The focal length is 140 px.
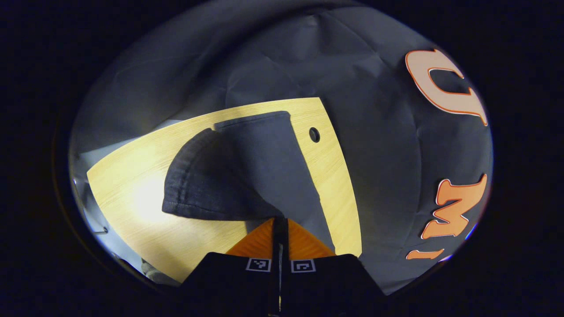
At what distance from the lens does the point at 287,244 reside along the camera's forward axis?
0.090 m

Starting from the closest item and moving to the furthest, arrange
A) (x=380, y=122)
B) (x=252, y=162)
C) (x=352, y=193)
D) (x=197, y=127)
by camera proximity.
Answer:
1. (x=197, y=127)
2. (x=252, y=162)
3. (x=380, y=122)
4. (x=352, y=193)

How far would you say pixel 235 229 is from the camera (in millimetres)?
263

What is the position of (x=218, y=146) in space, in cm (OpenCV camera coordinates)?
(-13.1, -3.4, 27.0)

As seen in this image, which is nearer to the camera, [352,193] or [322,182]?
[322,182]

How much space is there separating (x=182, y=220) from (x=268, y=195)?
21.7 centimetres

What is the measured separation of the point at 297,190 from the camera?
0.402m

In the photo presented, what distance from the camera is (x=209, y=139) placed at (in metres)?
0.261

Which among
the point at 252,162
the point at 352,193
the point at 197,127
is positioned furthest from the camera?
the point at 352,193

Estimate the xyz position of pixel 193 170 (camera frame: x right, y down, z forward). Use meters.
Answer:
(-0.164, 0.020, 0.226)

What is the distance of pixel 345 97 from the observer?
0.480m

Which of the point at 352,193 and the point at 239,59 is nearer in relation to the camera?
the point at 239,59

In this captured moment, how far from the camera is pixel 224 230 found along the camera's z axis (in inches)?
9.80

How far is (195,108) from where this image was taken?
726 millimetres

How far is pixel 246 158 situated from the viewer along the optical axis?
318 millimetres

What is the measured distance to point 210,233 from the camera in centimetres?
22.9

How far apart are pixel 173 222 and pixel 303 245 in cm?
25.7

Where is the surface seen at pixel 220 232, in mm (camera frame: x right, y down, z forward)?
(-129, 171, 242)

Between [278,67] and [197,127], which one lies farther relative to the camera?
[278,67]

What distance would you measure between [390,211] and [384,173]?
0.219 metres

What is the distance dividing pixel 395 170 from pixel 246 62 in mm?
833

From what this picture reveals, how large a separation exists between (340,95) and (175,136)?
0.590 meters

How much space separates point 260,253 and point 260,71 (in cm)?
73.3
